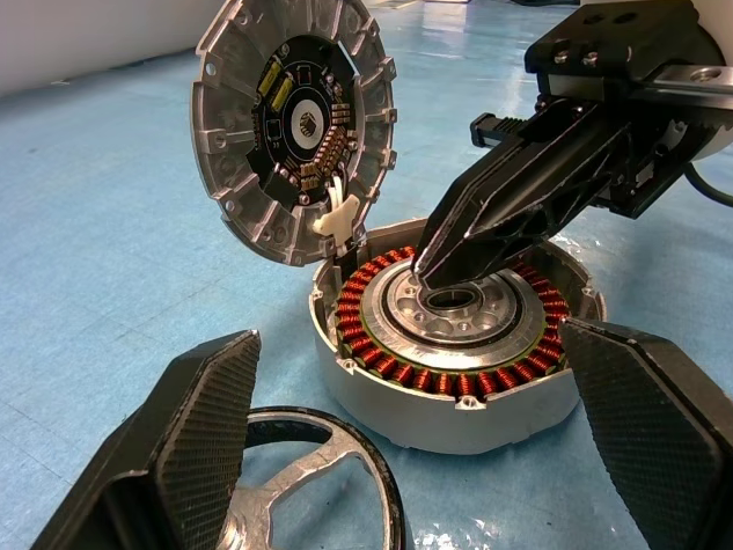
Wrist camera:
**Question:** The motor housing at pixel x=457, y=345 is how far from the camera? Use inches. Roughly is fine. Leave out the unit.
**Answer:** 5

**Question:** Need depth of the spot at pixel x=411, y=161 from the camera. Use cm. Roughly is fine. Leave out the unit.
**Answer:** 30

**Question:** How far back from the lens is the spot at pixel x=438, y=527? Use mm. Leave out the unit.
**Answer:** 124

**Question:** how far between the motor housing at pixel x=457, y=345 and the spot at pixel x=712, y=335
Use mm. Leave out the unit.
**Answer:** 116

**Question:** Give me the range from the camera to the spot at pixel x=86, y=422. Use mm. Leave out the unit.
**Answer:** 150

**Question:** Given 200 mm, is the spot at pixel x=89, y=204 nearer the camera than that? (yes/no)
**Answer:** no

